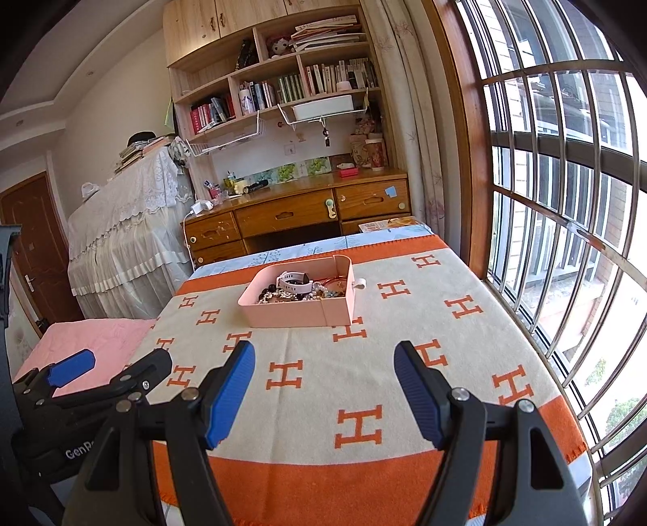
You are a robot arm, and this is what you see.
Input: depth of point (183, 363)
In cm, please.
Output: Approximately 33.8 centimeters.
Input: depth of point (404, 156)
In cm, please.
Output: Approximately 96.1 centimeters.
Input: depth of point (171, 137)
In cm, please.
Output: Approximately 111.6 centimeters.
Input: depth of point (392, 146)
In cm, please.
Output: Approximately 111.4 centimeters.
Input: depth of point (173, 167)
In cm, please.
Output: Approximately 116.1 centimeters.
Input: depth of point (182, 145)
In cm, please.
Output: Approximately 111.5 centimeters.
